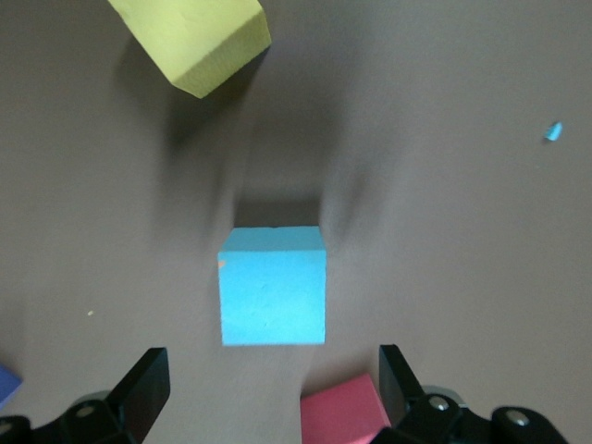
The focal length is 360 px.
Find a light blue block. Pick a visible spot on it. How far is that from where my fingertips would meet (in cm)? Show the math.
Where the fingertips would meet: pixel (274, 353), depth ≈ 16.4 cm
Light blue block: pixel (272, 267), depth ≈ 20.2 cm
Ahead = object depth - fingertip depth = 20.2 - 16.4 = 3.8 cm
Right of the fingertips ≈ -0.4 cm
Down from the fingertips ≈ -3.5 cm
Total distance = √(ahead² + right² + down²) = √(3.8² + (-0.4)² + (-3.5)²) = 5.2 cm
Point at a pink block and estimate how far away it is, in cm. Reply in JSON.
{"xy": [346, 413], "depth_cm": 25.1}
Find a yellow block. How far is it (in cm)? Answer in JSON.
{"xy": [200, 41], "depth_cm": 17.4}
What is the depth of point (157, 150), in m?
0.242
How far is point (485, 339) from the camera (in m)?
0.276
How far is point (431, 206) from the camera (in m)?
0.253
